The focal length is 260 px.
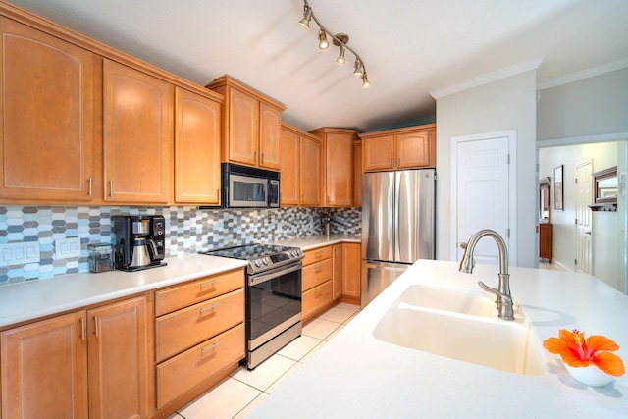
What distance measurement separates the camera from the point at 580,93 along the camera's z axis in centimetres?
274

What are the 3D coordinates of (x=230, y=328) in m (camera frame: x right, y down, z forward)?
(-0.63, 0.89, 1.97)

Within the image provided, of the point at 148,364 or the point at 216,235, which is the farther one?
the point at 216,235

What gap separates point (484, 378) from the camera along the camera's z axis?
0.64 metres

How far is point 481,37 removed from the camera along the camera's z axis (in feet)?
6.59

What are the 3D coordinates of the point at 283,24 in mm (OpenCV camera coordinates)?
(-202, -1214, 1715)

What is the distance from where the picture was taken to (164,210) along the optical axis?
7.00 ft

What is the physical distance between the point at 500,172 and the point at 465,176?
310 millimetres

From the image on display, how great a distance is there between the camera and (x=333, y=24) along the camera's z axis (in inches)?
69.3

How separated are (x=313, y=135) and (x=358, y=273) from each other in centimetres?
194

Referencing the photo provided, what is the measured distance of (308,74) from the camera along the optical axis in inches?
92.4

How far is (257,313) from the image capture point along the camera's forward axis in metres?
2.15

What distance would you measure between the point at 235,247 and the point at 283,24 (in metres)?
2.00

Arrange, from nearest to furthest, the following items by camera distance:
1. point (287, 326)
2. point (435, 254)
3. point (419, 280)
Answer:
point (419, 280), point (287, 326), point (435, 254)

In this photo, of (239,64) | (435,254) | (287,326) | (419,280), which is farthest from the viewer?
(435,254)

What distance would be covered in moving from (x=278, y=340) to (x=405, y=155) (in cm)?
251

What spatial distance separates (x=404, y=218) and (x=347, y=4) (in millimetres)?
2200

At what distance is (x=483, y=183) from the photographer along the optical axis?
2.73m

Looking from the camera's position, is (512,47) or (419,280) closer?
(419,280)

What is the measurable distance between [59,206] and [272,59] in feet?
5.78

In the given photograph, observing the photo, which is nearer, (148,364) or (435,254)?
(148,364)

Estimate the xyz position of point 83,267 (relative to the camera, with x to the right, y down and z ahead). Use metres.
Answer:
(-1.50, 0.38, 1.71)

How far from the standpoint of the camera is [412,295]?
1.39 meters
